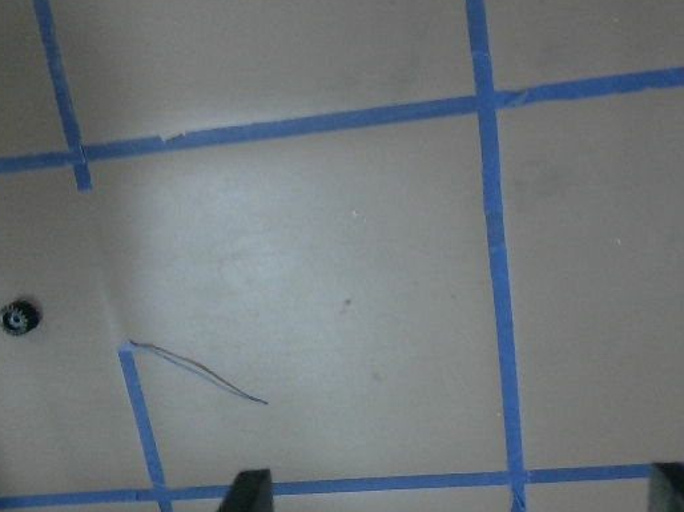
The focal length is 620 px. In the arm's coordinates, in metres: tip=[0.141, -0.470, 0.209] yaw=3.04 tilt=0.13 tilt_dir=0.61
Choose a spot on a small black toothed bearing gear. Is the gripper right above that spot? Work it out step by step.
Small black toothed bearing gear: pixel (19, 317)
Where the gripper would land: (467, 283)
Gap right in the image ~ -0.290 m
Gap up in the image ~ -0.023 m
Image right, in the arm's axes = (cos(yaw), sin(yaw)) = (cos(3.04), sin(3.04)) = (-0.995, 0.101)
Image up, in the arm's axes = (-sin(yaw), cos(yaw)) = (-0.101, -0.995)
Move = gap right * image right + gap up * image up = -0.290 * (-0.995, 0.101) + (-0.023) * (-0.101, -0.995) = (0.291, -0.006) m
Goal = tip + move = (0.141, -0.470) + (0.291, -0.006) = (0.432, -0.476) m
Distance to move = sqrt(0.291**2 + (-0.006)**2) = 0.291 m
Lined up (within 0.02 m)? 0.291 >= 0.02, so no
